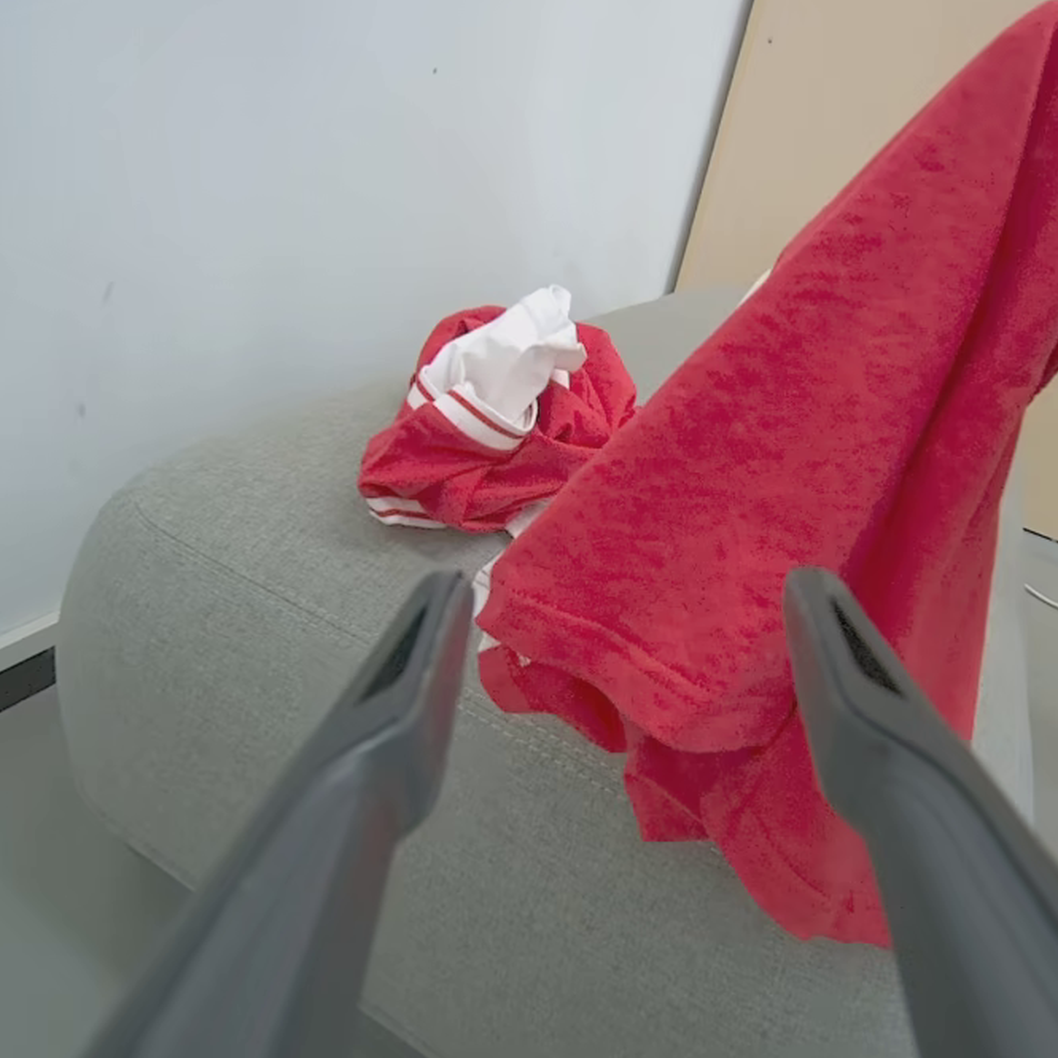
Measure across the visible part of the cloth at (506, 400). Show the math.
True span ≈ 14.6 cm
Edges: (386, 522), (581, 325)
Apparent span = sqrt((581 - 386)^2 + (522 - 325)^2) = 277 px
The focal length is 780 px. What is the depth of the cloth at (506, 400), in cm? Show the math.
Distance from the camera = focal length * true span / apparent span = 780 * 14.6 / 277 = 41.1 cm
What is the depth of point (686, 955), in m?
0.328
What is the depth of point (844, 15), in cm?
132.7
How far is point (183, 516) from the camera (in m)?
0.425
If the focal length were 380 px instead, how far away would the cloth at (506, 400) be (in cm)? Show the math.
Distance from the camera = focal length * true span / apparent span = 380 * 14.6 / 277 = 20.0 cm
